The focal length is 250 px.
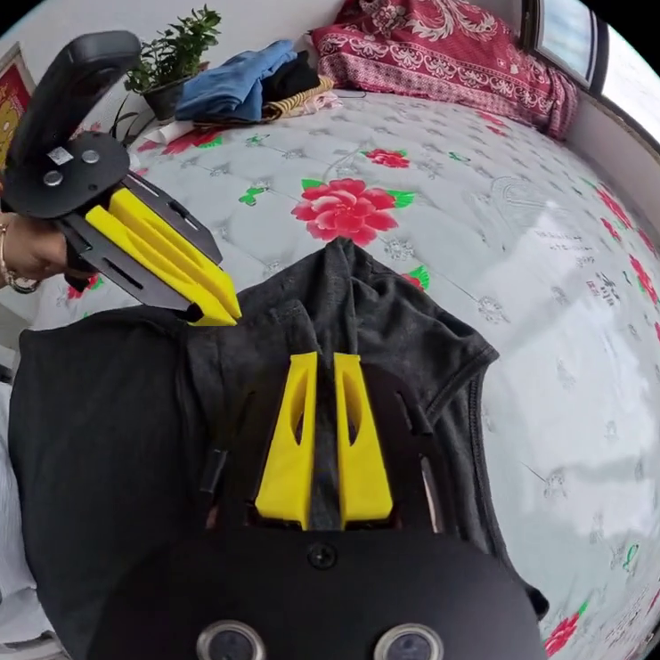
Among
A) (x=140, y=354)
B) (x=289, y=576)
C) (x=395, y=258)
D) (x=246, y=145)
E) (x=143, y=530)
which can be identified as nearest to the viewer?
(x=289, y=576)

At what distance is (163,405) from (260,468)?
0.145 metres

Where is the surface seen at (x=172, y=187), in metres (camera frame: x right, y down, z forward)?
(-0.247, -0.240, 0.323)

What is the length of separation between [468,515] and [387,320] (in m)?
0.154

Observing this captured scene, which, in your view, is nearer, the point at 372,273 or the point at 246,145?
the point at 372,273

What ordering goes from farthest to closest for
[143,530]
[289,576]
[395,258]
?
1. [395,258]
2. [143,530]
3. [289,576]

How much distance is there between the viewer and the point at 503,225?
0.273 m

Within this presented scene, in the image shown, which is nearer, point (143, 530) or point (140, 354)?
point (143, 530)

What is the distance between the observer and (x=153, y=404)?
0.159 meters

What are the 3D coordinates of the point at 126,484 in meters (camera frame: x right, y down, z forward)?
(-0.158, 0.115, 0.127)

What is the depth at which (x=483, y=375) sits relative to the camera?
0.171m

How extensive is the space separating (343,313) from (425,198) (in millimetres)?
226

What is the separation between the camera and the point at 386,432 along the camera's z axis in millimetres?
76

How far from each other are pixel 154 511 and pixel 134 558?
2.06 inches

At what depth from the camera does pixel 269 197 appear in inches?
11.22

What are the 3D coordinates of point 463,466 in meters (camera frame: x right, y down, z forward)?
(0.094, 0.090, 0.140)

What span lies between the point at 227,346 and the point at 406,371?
0.131 m

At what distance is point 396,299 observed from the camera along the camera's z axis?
19.4cm

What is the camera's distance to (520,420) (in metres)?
0.160

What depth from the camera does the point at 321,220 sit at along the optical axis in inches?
10.24

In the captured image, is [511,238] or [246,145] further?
[246,145]

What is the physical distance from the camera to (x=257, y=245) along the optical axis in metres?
0.243

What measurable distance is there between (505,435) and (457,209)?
0.265 metres
